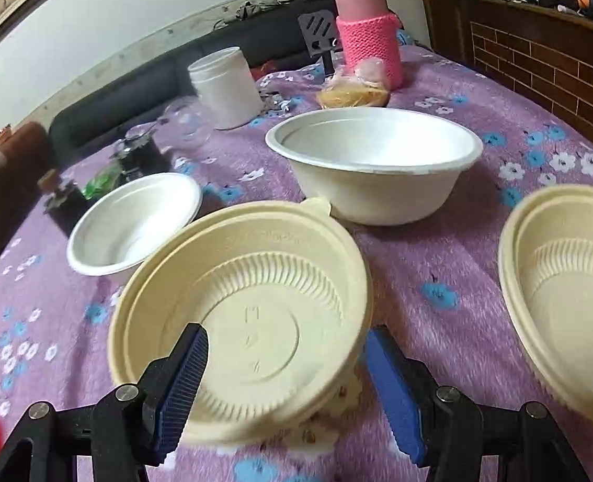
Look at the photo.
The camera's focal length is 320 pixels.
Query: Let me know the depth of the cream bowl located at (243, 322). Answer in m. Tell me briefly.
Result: 0.197 meters from the camera.
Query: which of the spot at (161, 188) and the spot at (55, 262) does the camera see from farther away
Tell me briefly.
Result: It would be the spot at (55, 262).
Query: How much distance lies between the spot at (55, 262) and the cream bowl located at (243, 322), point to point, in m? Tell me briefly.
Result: approx 0.308 meters
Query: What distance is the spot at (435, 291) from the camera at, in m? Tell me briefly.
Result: Roughly 0.174 meters.
